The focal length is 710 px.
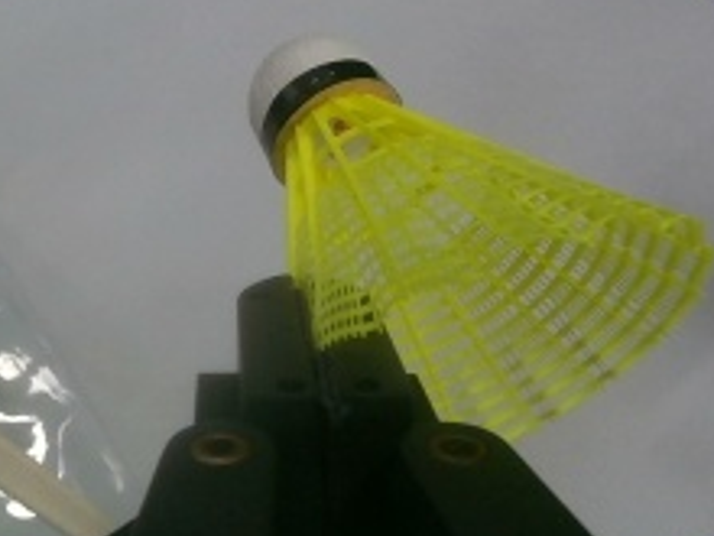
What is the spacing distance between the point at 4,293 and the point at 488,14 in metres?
0.364

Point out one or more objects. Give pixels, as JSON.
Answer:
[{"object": "yellow shuttlecock", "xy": [449, 245]}]

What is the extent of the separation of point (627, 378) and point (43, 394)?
33.2cm

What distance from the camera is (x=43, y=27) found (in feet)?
1.230

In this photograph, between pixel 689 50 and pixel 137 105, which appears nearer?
pixel 137 105

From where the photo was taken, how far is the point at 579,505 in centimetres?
40.6

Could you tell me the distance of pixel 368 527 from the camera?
0.082 metres

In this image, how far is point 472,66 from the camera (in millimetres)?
482

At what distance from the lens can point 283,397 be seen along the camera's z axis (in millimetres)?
81

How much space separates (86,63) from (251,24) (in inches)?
4.14

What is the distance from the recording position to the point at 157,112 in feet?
1.265

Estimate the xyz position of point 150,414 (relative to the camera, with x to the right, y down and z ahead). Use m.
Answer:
(-0.101, 0.072, 0.331)

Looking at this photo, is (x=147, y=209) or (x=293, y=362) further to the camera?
(x=147, y=209)

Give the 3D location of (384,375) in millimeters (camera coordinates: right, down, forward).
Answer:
(3, 13, 86)

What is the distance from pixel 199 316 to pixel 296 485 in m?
0.287

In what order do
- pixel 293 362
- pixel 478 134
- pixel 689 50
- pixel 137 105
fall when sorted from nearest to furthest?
1. pixel 293 362
2. pixel 137 105
3. pixel 478 134
4. pixel 689 50

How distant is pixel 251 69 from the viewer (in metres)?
0.418

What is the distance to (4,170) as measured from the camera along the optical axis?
1.121ft
